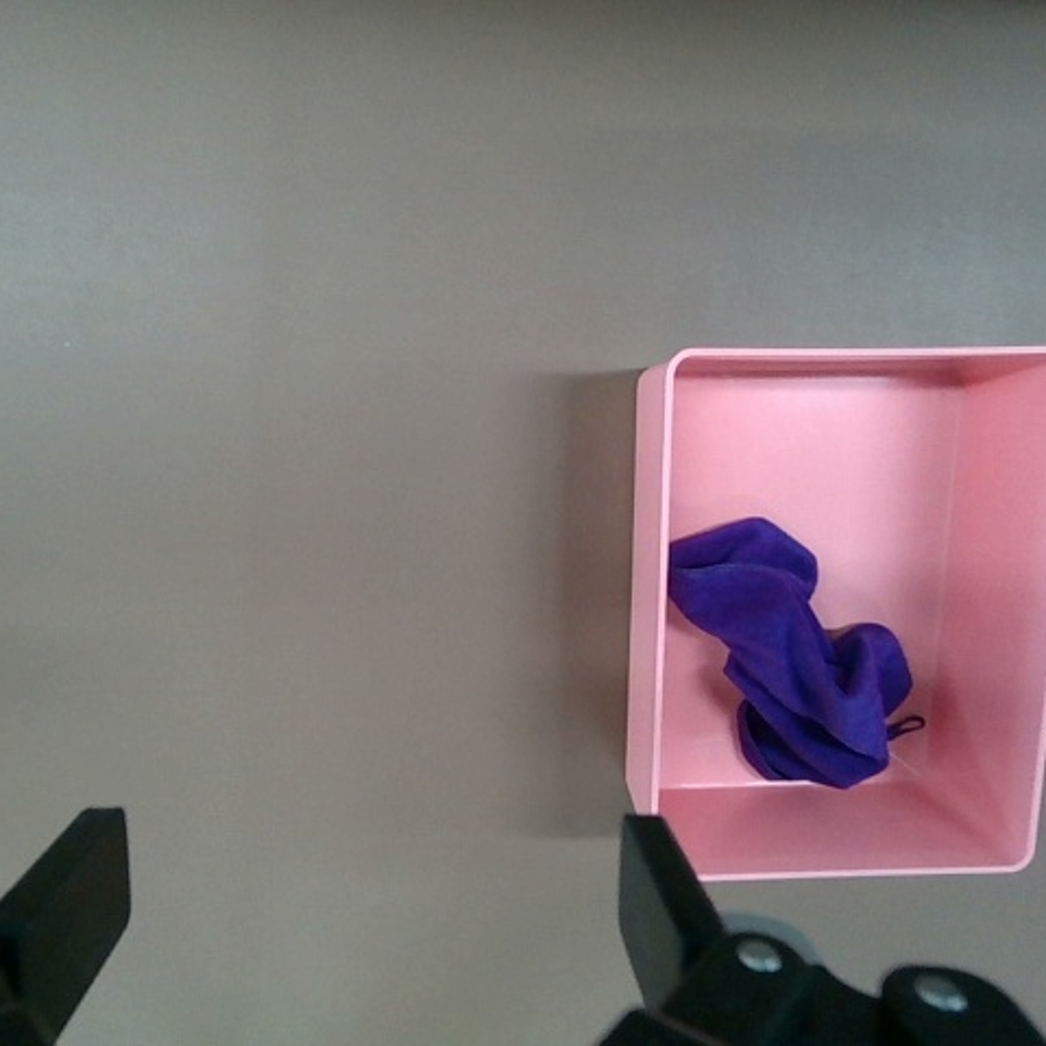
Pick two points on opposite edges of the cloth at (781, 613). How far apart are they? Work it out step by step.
Actual span ~ 19.5 cm
Endpoints: (737, 521), (861, 780)
Span in the image = sqrt((861 - 737)**2 + (780 - 521)**2) = 287 px
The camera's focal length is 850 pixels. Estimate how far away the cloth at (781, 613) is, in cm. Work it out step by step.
Depth = focal length * actual span / span in the image = 850 * 19.5 / 287 = 57.8 cm
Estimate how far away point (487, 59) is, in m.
0.523
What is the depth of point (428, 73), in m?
0.524
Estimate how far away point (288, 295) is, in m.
0.545
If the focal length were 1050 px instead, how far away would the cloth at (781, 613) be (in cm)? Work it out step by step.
Depth = focal length * actual span / span in the image = 1050 * 19.5 / 287 = 71.3 cm
